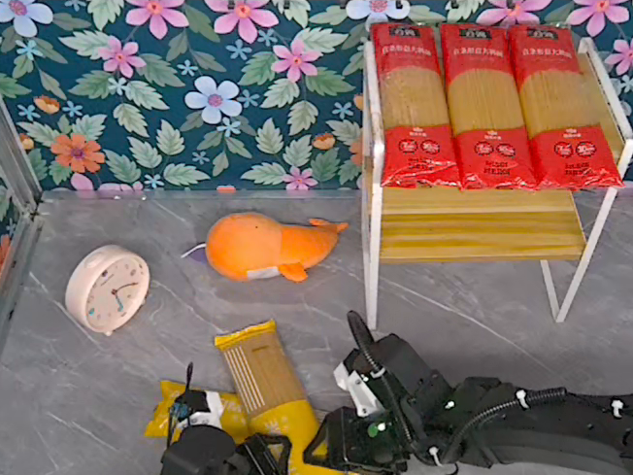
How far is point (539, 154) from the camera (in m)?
0.787
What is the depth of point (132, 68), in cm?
107.7
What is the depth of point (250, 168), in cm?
123.1
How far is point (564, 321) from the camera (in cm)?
105.4
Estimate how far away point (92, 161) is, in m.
1.218
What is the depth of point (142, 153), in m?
1.205
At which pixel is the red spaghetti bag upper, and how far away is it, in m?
(574, 145), 0.778 m
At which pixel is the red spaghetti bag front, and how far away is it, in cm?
(419, 151), 77.5 cm
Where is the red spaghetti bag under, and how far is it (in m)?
(483, 84), 0.854 m
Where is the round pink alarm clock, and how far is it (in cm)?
(109, 286), 101.3 cm
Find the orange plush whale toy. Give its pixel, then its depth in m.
(249, 245), 1.068 m
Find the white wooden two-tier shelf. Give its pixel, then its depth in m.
(557, 230), 0.972 m
